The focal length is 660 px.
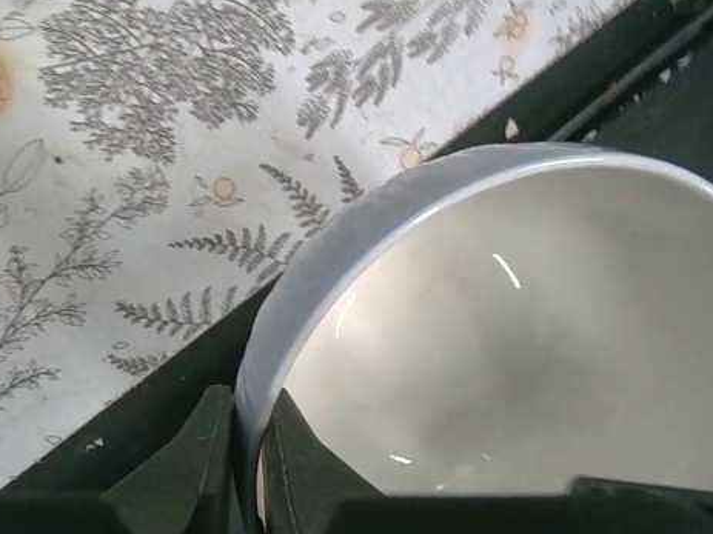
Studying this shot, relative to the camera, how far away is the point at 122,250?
0.224m

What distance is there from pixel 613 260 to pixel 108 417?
17.6 centimetres

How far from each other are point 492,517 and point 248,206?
0.212 metres

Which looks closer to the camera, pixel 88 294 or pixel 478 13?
pixel 88 294

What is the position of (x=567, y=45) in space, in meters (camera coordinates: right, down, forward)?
(0.081, -0.086, 0.277)

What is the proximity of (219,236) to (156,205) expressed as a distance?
0.025m

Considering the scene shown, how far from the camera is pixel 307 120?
0.792 ft

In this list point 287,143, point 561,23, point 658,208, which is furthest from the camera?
point 561,23

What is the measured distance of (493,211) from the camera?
0.533 ft

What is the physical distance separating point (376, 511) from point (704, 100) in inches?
12.58

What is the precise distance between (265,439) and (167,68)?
0.154m

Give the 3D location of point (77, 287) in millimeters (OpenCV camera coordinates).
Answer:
(-97, 7, 220)

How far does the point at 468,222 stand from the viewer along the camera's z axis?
0.165m

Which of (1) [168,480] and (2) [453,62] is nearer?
(1) [168,480]

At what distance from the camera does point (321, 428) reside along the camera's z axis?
0.171 m

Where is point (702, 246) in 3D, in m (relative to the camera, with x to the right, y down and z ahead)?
(0.072, -0.004, 0.151)

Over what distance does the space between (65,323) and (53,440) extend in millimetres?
45

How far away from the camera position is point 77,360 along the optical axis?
22.4 centimetres

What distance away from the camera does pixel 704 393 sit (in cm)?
16.5

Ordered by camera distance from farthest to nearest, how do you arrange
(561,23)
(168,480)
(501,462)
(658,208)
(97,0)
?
(561,23), (97,0), (501,462), (658,208), (168,480)

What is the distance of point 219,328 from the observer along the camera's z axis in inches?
9.63

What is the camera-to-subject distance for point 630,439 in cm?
17.4

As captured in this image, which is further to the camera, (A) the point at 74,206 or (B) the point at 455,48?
(B) the point at 455,48
